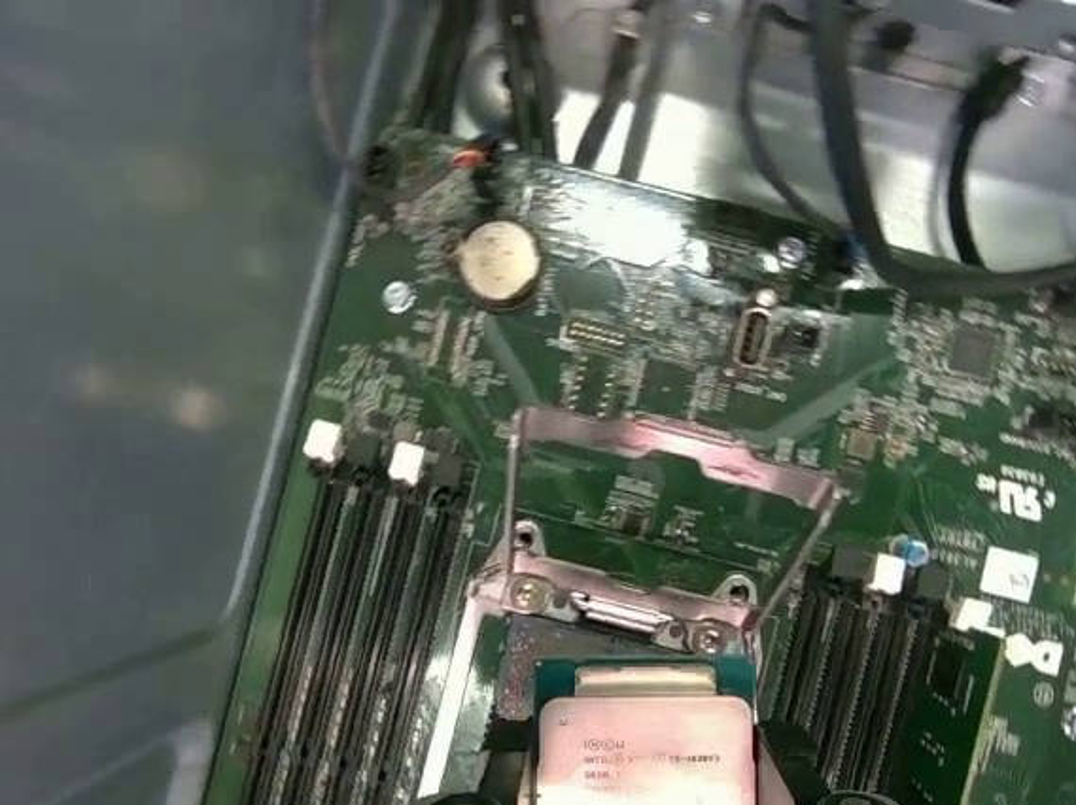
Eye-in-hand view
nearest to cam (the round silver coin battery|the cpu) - The cpu.
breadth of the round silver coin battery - 2.1 cm.
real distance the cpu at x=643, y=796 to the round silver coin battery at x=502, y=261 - 12.7 cm.
